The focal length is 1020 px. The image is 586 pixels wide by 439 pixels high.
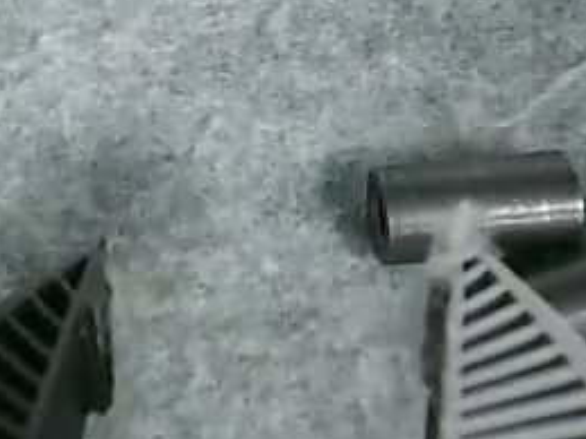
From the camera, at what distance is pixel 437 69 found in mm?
204

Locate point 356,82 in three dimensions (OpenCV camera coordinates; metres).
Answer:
(0.012, -0.027, 0.201)

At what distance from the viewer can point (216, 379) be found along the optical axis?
7.08 inches

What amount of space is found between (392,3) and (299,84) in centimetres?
2.7

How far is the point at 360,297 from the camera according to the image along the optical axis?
18.7 centimetres

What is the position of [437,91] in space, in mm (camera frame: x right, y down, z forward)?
(28, -25, 202)

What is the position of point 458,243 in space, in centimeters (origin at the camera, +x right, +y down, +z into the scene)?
(2.8, 0.4, 17.9)

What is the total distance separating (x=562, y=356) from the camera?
0.366ft

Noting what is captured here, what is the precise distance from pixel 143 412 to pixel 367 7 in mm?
92

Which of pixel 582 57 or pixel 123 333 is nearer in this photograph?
pixel 123 333

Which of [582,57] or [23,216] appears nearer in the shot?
[23,216]

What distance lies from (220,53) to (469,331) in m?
0.104

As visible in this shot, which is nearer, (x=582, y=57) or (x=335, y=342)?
(x=335, y=342)

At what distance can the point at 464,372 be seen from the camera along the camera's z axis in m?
0.108

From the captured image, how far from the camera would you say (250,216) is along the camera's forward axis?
7.49 inches

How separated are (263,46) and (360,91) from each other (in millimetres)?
21

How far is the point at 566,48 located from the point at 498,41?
0.013m

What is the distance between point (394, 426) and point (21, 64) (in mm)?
97

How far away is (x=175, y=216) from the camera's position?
0.189 metres

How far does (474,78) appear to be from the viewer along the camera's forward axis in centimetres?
20.4

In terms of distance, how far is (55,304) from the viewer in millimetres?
124
